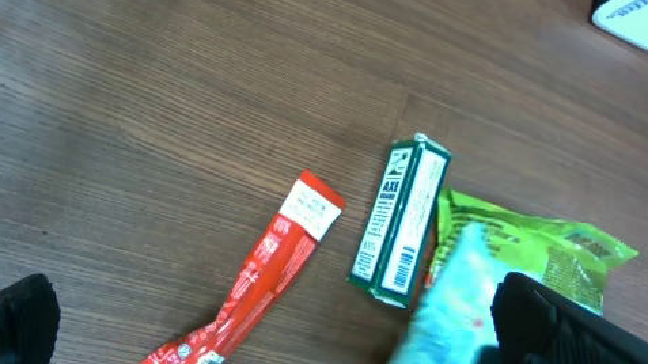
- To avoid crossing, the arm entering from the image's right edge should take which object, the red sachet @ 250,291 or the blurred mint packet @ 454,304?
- the blurred mint packet
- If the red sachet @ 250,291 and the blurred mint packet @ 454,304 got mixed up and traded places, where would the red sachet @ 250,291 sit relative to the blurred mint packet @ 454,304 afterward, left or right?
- right
